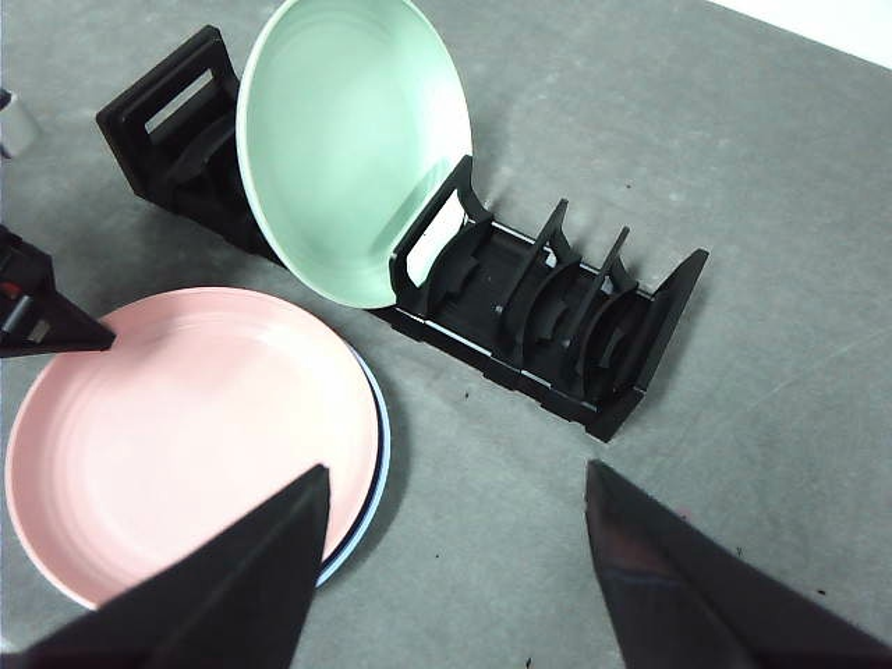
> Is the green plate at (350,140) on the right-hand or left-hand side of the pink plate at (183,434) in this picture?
Right
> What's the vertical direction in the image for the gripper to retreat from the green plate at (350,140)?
Down
